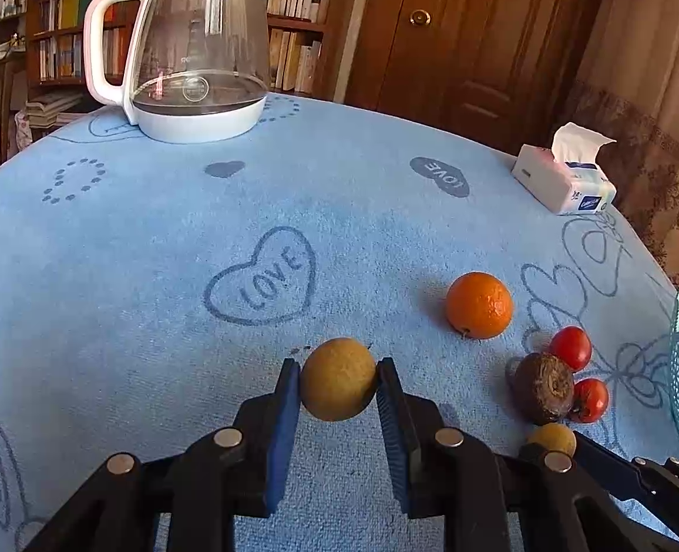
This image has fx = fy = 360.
Say the depth of point (164, 364). Report lengths in metres.
0.151 m from the camera.

Say the depth of point (274, 378). Report lengths in metres.
0.161 m from the camera.

Say the depth of point (437, 229). Report lengths in metres.
0.274 m from the camera.

Say the depth of point (546, 228). Report lengths in metres.
0.324 m from the camera.

Say the depth of point (251, 380). Report lengths in metres.
0.157 m from the camera.

Say the depth of point (100, 200). Report lengths in metres.
0.218 m from the camera.

distance from camera to point (160, 355) (metres)?
Maybe 0.154 m.

